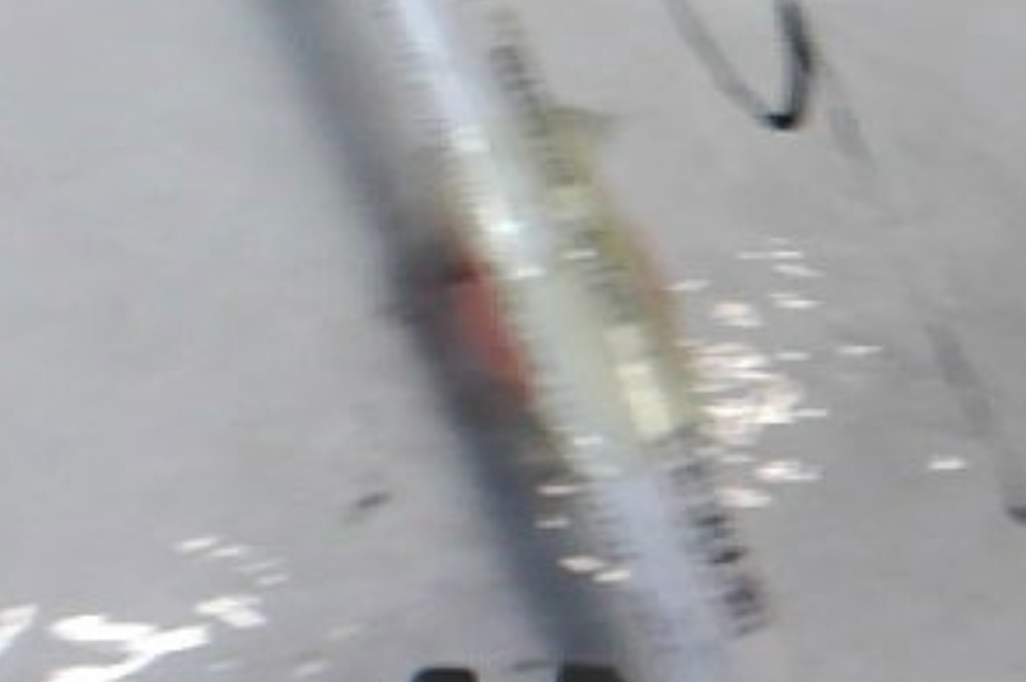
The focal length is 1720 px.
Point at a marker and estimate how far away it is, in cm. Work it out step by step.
Pixel: (555, 250)
Edge pixels: (524, 370), (664, 313)
Apparent size = sqrt((664 - 524)^2 + (370 - 313)^2) = 151 px
Real size: about 1.7 cm
Depth = focal length * real size / apparent size = 1720 * 1.7 / 151 = 19.4 cm
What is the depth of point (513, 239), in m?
0.190
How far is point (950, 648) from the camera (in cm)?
24.0
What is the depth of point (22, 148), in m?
0.186
